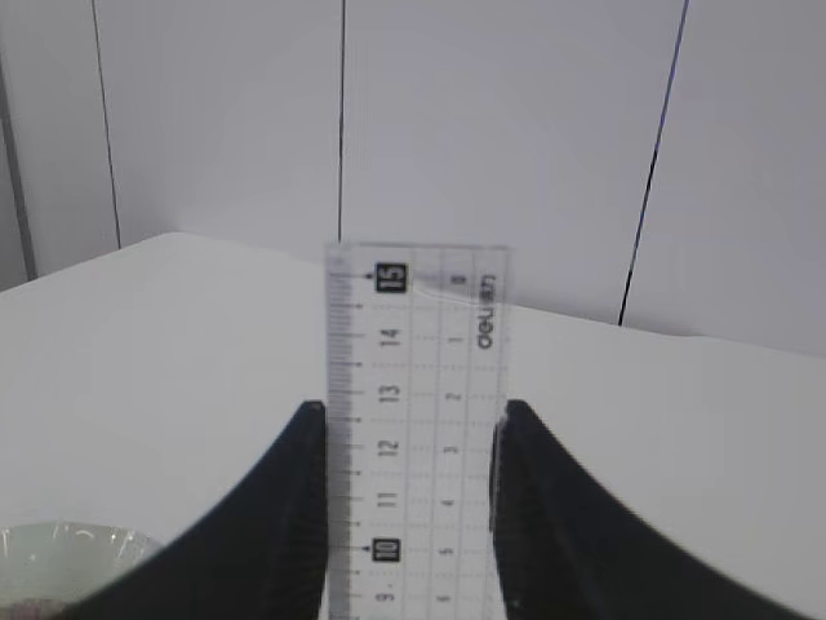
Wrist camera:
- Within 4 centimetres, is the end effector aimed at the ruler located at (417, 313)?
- Yes
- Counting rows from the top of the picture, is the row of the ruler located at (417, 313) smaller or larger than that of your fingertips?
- Smaller
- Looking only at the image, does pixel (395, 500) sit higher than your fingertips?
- No
